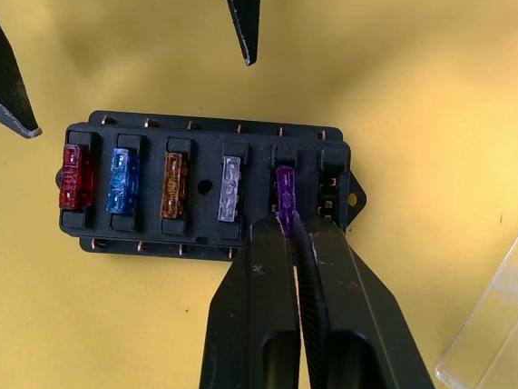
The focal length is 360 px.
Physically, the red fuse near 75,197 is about 20 millimeters in length.
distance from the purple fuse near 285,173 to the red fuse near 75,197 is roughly 67 millimeters
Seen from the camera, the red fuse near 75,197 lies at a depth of 113 millimeters.
